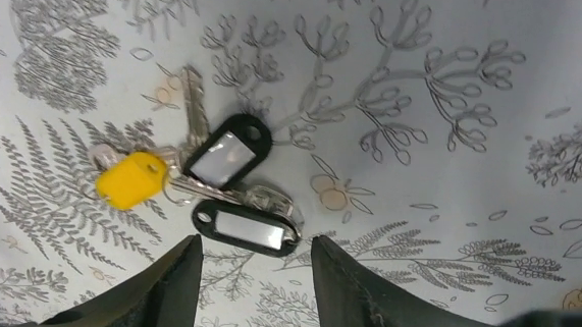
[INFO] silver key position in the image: column 193, row 108
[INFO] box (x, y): Box not found.
